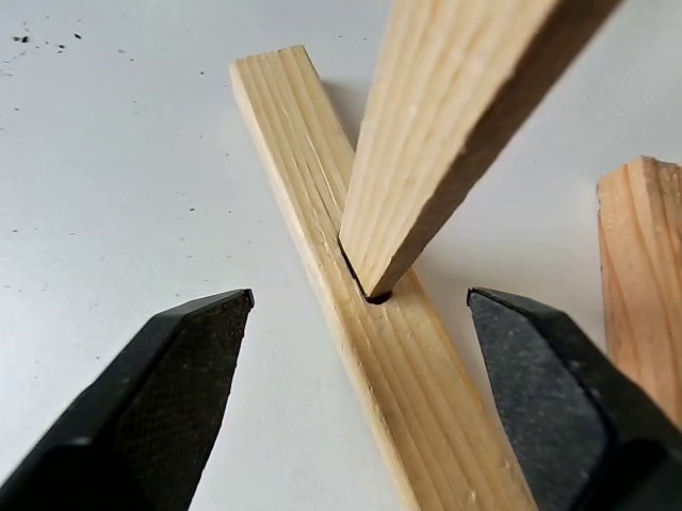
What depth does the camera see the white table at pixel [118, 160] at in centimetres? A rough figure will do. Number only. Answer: 14
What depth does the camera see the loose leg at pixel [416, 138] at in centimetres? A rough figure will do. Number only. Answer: 5
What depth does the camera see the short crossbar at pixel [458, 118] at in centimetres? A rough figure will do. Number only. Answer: 4
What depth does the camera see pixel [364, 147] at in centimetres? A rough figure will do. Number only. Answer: 7
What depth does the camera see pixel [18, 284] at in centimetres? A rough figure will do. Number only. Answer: 12
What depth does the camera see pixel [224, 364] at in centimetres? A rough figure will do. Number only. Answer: 8
